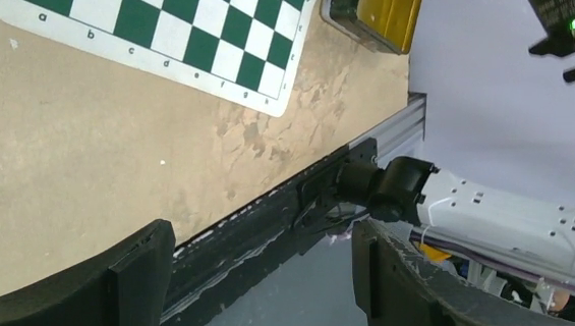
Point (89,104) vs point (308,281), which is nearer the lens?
Point (89,104)
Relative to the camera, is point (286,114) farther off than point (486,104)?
No
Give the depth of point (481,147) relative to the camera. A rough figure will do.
Approximately 81 centimeters
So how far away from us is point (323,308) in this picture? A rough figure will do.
Approximately 73 centimeters
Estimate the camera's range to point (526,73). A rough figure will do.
Approximately 71 centimeters
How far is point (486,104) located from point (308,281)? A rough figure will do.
Approximately 44 centimeters
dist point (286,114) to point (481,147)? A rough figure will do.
Approximately 45 centimeters
